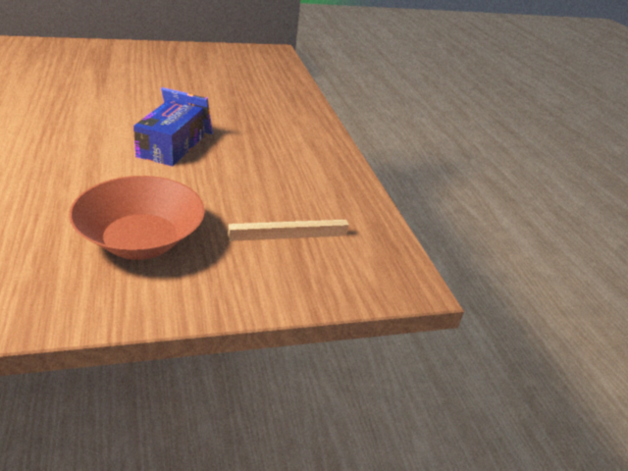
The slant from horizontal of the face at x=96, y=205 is 50 deg.
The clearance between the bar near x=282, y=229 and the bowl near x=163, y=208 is 4cm.
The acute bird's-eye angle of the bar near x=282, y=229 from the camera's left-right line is 14 deg.
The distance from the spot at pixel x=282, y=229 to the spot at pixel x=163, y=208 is 15cm.
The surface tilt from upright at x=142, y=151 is 0 deg.
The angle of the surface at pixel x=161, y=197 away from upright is 40 deg.
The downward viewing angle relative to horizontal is 36 deg.
